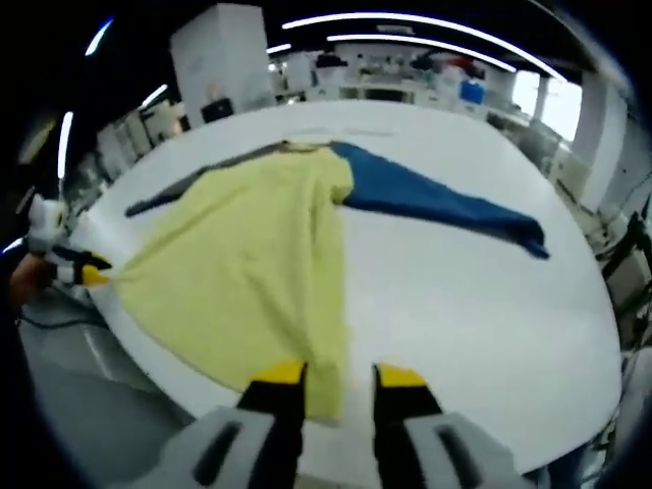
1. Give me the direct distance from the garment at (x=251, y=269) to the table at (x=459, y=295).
19 cm
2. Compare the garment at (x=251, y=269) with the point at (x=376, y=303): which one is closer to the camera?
The point at (x=376, y=303)
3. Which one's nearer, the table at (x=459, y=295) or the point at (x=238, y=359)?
The point at (x=238, y=359)
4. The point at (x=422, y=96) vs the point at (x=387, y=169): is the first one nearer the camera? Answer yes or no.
No
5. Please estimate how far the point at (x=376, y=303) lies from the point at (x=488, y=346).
10 cm
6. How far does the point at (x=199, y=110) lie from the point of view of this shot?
188 cm
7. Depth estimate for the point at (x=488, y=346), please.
13 cm
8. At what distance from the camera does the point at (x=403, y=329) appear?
15 cm
